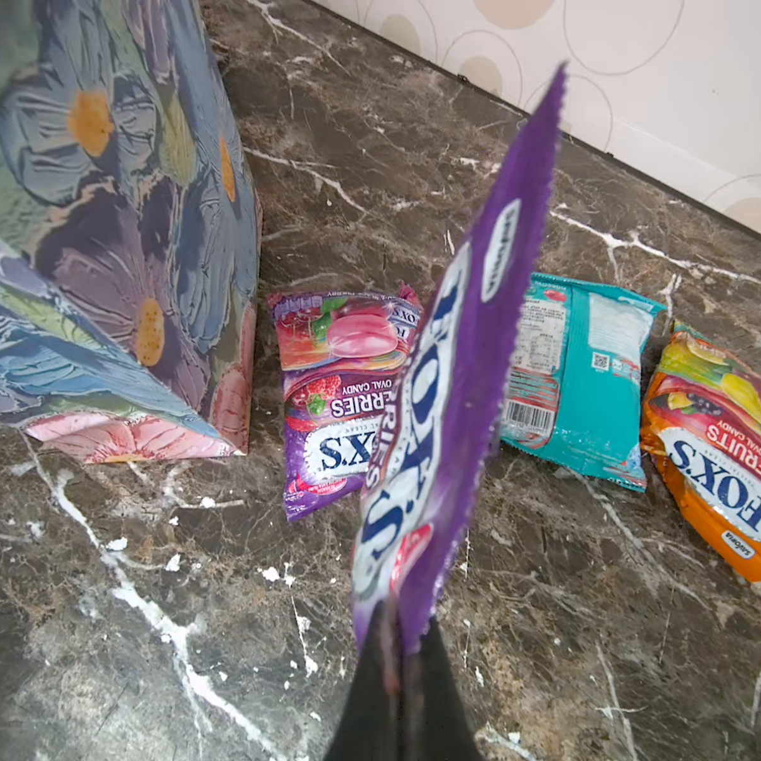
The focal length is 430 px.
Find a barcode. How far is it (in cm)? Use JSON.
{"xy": [528, 416], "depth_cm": 30.1}
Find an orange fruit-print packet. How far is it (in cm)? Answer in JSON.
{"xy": [723, 429], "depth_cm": 30.0}
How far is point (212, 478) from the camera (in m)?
0.299
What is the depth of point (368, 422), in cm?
29.5
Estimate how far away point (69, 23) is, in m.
0.116
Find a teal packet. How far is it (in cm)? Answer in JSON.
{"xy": [571, 418], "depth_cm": 29.9}
